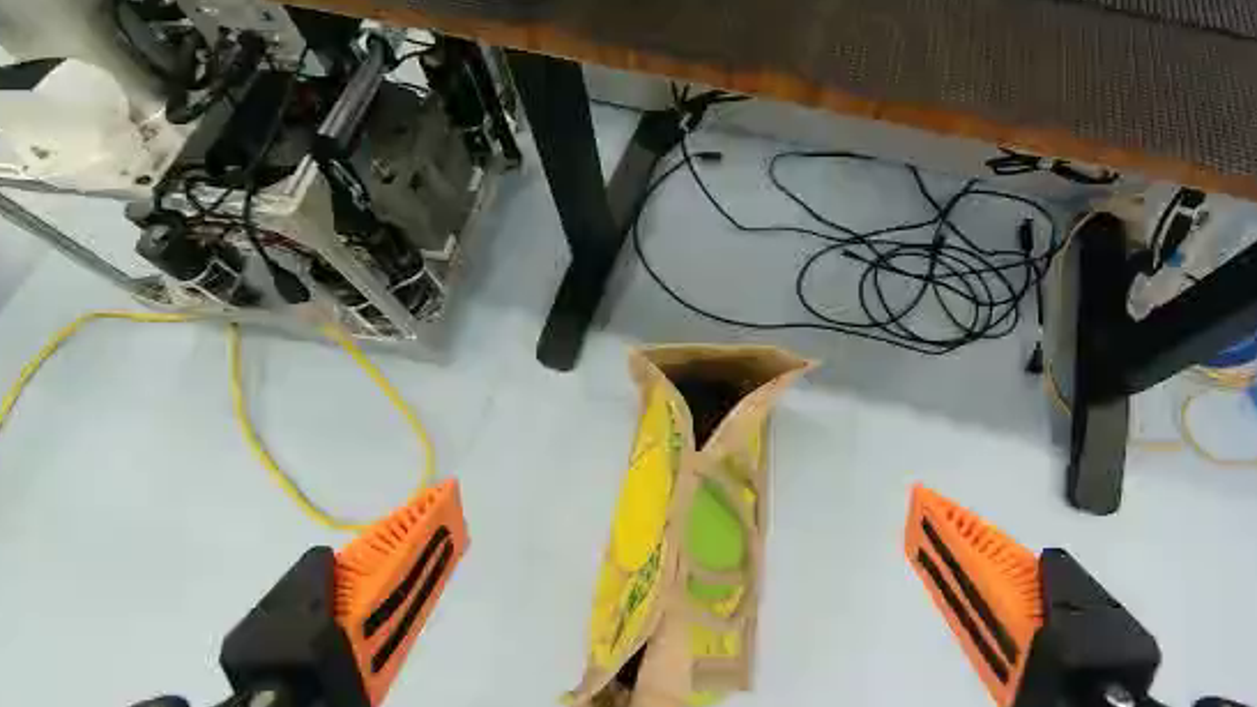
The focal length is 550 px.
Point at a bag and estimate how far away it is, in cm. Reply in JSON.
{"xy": [673, 622], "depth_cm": 53.2}
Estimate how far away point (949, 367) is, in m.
0.927
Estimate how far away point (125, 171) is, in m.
0.554
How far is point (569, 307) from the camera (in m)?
0.923
